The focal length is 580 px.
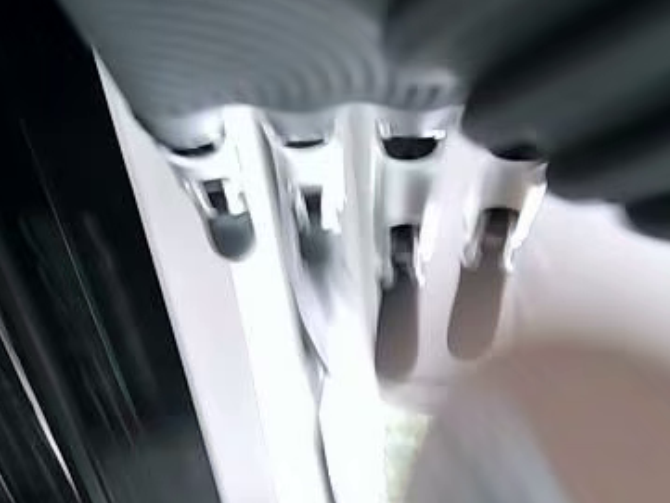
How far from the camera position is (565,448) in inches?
4.07

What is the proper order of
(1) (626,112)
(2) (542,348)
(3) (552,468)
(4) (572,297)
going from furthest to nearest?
(4) (572,297)
(2) (542,348)
(3) (552,468)
(1) (626,112)

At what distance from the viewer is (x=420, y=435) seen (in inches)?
4.73

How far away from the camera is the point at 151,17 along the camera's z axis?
0.062m

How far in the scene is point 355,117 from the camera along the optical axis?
5.35 inches

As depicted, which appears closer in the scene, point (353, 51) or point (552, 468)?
point (353, 51)

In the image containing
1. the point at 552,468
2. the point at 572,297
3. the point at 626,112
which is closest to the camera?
the point at 626,112

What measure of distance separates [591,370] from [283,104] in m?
0.087

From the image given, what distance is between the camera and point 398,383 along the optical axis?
15.6cm

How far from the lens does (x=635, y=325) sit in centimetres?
17.3

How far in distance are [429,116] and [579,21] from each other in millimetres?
25

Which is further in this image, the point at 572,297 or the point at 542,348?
the point at 572,297

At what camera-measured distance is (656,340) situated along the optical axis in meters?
0.171

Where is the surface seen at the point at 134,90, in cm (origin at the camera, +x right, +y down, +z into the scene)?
(-2.4, -1.9, 7.8)

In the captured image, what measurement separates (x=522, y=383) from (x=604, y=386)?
17 millimetres

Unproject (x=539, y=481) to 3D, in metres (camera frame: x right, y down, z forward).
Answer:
(0.054, 0.061, 0.142)

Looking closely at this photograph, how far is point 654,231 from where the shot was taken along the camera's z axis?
0.063 meters

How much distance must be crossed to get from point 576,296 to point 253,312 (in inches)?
4.04

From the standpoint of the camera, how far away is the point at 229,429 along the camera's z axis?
0.643 ft

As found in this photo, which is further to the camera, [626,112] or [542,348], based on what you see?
[542,348]

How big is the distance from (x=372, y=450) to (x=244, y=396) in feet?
0.159

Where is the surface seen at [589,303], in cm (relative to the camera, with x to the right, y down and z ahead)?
(8.2, 1.6, 17.9)

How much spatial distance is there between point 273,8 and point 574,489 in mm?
106
